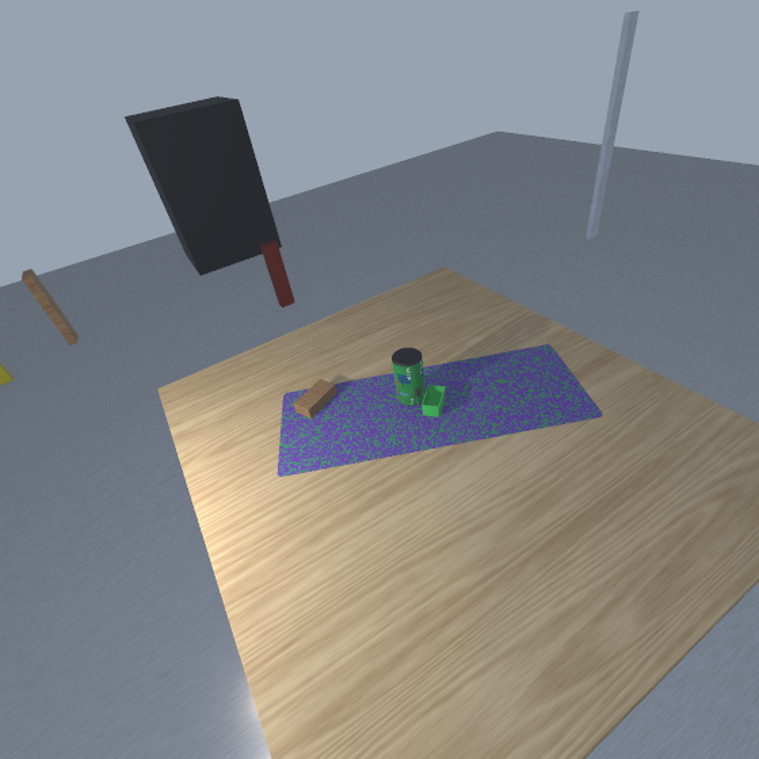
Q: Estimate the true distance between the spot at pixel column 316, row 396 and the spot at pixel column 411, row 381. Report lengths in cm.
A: 23.2 centimeters
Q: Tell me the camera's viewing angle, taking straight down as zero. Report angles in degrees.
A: 50 deg
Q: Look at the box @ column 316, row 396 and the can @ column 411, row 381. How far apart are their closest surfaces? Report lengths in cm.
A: 15.0 centimeters
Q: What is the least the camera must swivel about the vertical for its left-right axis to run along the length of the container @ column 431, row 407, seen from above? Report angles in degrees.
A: 73 deg
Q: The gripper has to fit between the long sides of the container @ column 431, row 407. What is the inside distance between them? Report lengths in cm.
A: 3.5 centimeters
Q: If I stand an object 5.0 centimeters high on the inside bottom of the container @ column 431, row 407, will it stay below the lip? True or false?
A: False
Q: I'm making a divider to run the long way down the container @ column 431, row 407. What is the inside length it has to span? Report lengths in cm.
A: 6.3 centimeters
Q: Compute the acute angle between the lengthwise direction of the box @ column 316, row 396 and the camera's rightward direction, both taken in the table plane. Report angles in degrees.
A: 56 deg
